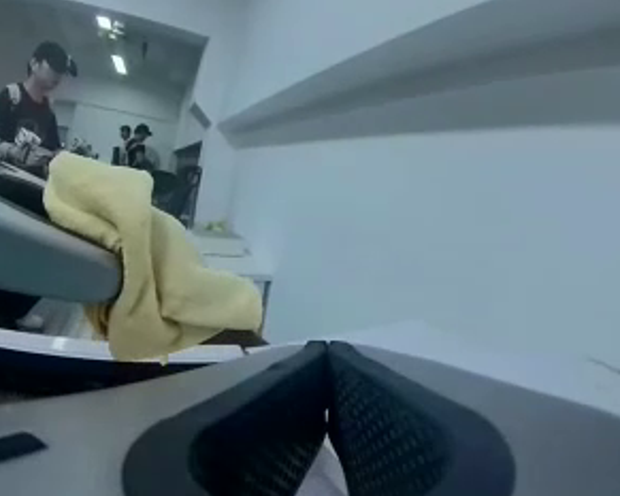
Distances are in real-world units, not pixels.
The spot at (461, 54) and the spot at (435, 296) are 20.7 inches apart.
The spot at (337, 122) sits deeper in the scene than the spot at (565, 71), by 25.4 inches.
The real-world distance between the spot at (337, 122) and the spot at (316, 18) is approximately 14.5 inches.
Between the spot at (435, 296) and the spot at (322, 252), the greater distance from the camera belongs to the spot at (322, 252).
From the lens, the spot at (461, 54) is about 21.8 inches away.
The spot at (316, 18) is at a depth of 35.2 inches.
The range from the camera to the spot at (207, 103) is 86.0 inches.
